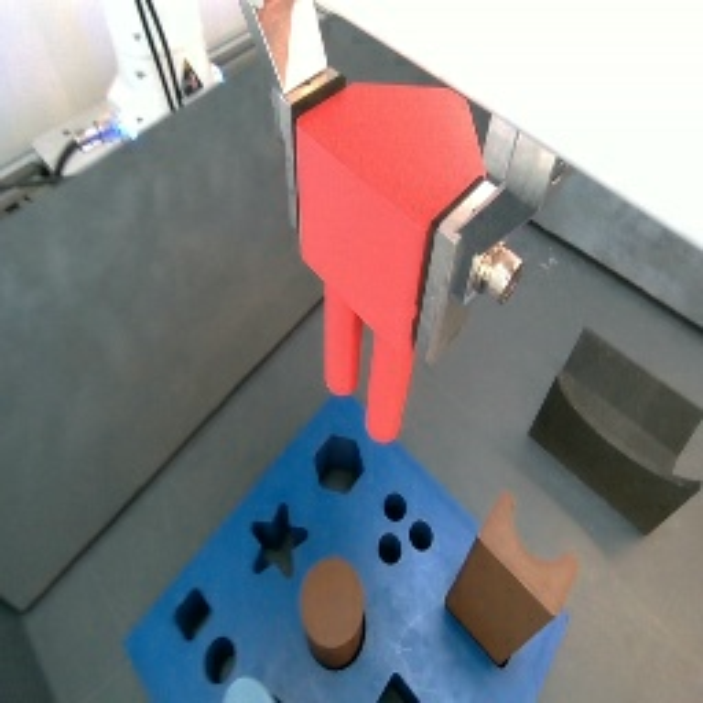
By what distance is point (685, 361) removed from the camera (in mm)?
480

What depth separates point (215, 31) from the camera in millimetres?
882

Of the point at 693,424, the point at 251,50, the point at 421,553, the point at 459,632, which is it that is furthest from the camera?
the point at 251,50

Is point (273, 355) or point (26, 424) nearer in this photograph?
point (26, 424)

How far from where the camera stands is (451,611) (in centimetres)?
31.1

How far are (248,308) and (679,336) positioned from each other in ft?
1.628

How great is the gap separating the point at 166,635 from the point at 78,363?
0.194 meters

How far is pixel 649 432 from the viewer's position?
0.429m

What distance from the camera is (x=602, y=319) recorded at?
510 millimetres

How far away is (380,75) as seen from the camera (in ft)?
1.836

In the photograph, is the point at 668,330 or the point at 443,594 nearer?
the point at 443,594

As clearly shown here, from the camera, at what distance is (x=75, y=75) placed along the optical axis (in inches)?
30.90

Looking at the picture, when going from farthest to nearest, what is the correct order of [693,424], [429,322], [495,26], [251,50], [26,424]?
1. [251,50]
2. [693,424]
3. [26,424]
4. [429,322]
5. [495,26]

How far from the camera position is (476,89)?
0.252 feet

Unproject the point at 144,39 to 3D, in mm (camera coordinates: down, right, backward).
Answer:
(-274, -231, -494)

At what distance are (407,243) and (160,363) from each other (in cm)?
35.8

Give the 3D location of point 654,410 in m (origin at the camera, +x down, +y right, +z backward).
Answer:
(0.042, 0.312, -0.426)

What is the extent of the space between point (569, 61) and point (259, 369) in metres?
0.436

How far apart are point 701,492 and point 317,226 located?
45.5cm

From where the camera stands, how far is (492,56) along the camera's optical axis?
0.072 meters

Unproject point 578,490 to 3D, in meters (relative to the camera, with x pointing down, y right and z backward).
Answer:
(0.098, 0.225, -0.410)

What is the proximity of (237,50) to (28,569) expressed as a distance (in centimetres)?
79.9
